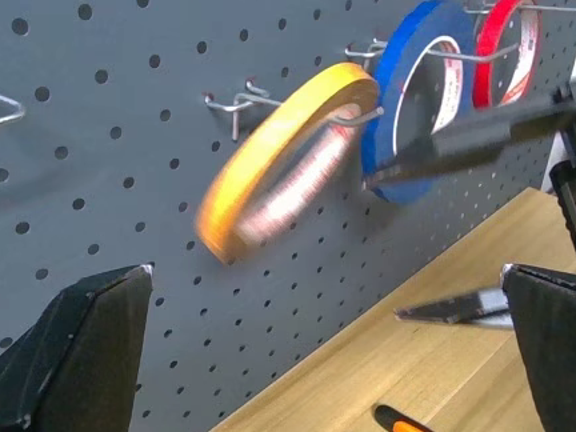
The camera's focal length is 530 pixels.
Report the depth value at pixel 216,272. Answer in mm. 300 mm
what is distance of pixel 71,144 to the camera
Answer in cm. 21.4 cm
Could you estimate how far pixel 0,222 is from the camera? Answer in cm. 20.6 cm
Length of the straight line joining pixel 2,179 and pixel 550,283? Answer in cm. 19.3 cm
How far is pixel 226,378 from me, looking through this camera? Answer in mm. 344 mm
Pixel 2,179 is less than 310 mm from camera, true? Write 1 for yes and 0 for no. 1
